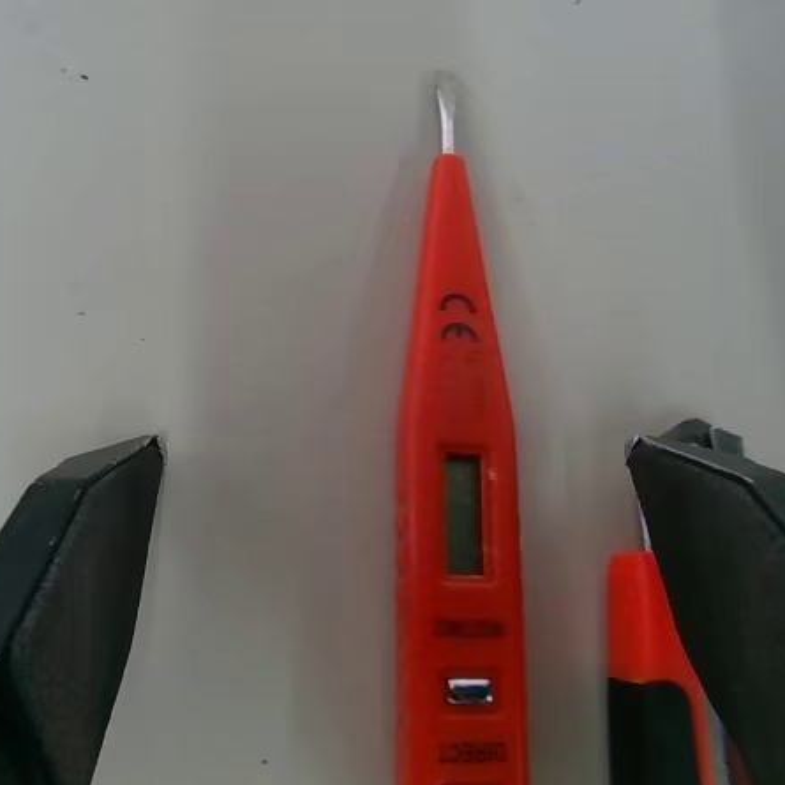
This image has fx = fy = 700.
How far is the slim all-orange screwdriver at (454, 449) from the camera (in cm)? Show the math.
True size ≈ 1.7 cm
Edge pixels: (399, 449), (514, 449)
Size in pixels = 514 − 399 = 115 px
Depth = focal length × true size / size in pixels = 700 × 1.7 / 115 = 10.3 cm
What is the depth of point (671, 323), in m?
0.114
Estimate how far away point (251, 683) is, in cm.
9.7
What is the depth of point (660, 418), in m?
0.110
